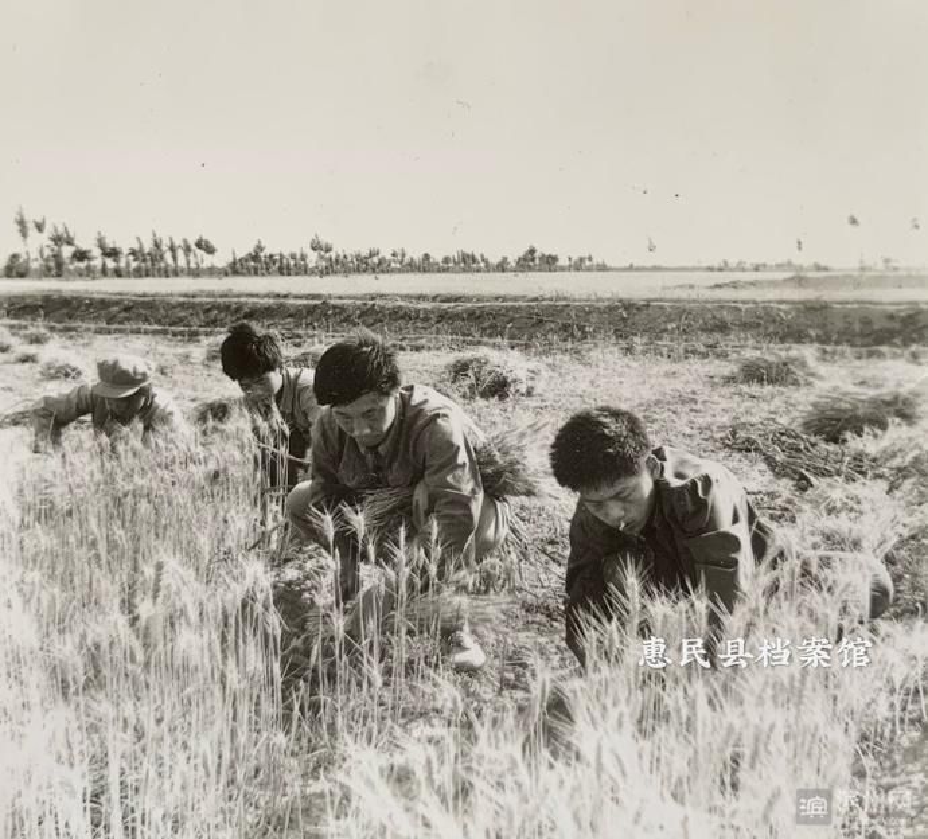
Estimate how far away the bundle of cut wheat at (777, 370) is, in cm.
291.4
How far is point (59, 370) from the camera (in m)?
3.08
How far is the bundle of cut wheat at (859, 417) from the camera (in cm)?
275.0
